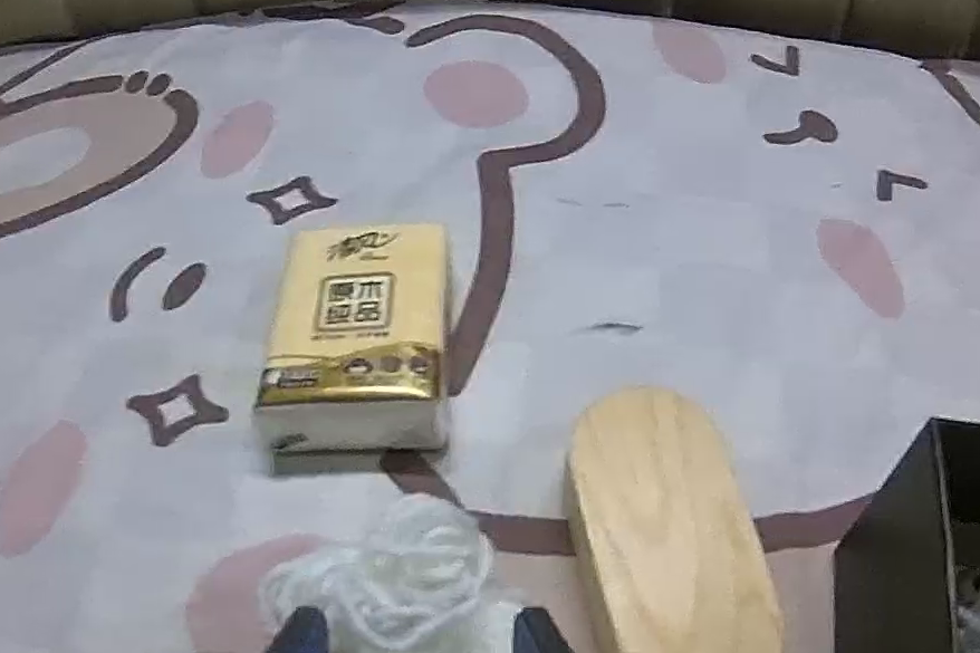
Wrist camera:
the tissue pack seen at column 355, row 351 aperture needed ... 0.055 m
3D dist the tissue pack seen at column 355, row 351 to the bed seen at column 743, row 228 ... 0.159 m
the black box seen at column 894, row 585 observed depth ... 0.183 m
